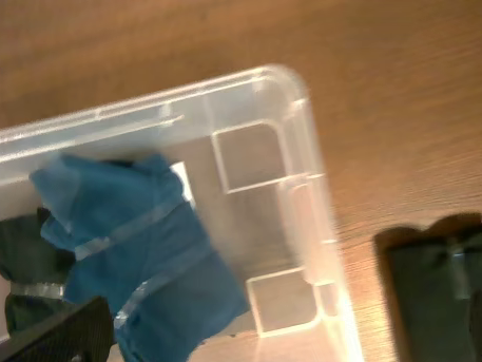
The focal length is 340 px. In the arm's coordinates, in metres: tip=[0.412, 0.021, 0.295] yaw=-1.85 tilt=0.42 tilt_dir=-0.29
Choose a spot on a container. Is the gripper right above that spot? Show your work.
Container: pixel (281, 226)
Going straight down, the gripper lands at: (274, 216)
Gap right in the picture ≈ 0.008 m
Gap up in the picture ≈ -0.011 m
Picture right, in the arm's axes = (cos(yaw), sin(yaw)) = (cos(-1.85), sin(-1.85)) = (-0.276, -0.961)
Picture up, in the arm's axes = (-sin(yaw), cos(yaw)) = (0.961, -0.276)
Move = gap right × picture right + gap up × picture up = 0.008 × (-0.276, -0.961) + (-0.011) × (0.961, -0.276) = (-0.013, -0.005) m
New position = tip + move = (0.412, 0.021) + (-0.013, -0.005) = (0.399, 0.016) m
Distance to move = √((-0.013)² + (-0.005)²) = 0.014 m
Lined up (within 0.02 m)? 0.014 < 0.02, so yes
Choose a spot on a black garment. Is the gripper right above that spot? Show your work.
Black garment: pixel (432, 290)
Going straight down, the gripper lands at: (274, 216)
Gap right in the picture ≈ 0.180 m
Gap up in the picture ≈ -0.081 m
Picture right, in the arm's axes = (cos(yaw), sin(yaw)) = (cos(-1.85), sin(-1.85)) = (-0.276, -0.961)
Picture up, in the arm's axes = (-sin(yaw), cos(yaw)) = (0.961, -0.276)
Move = gap right × picture right + gap up × picture up = 0.180 × (-0.276, -0.961) + (-0.081) × (0.961, -0.276) = (-0.128, -0.151) m
New position = tip + move = (0.412, 0.021) + (-0.128, -0.151) = (0.284, -0.130) m
Distance to move = √((-0.128)² + (-0.151)²) = 0.198 m
Lined up (within 0.02 m)? 0.198 ≥ 0.02, so no
